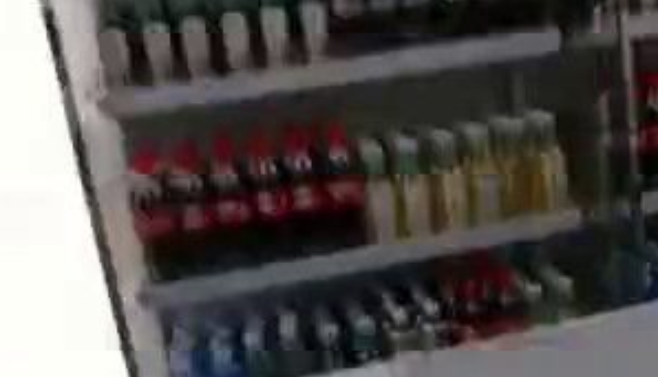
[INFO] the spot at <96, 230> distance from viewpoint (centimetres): 127.0
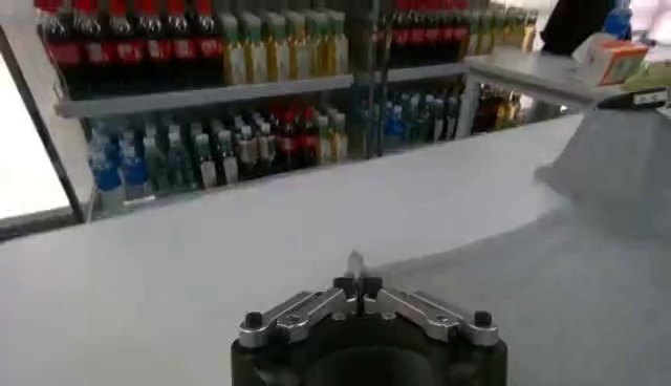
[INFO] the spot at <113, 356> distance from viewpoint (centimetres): 22.9
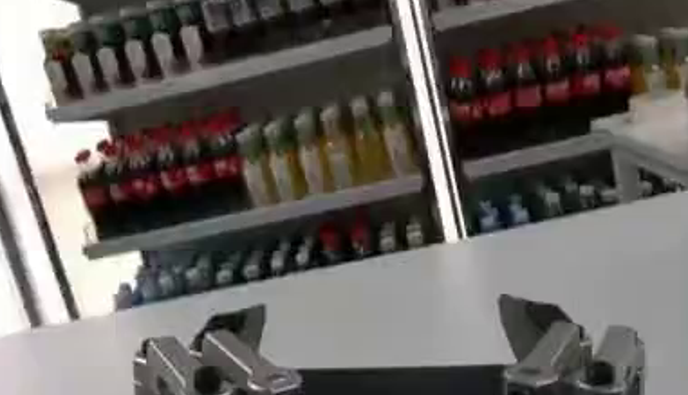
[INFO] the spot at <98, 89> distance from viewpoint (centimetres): 153.7
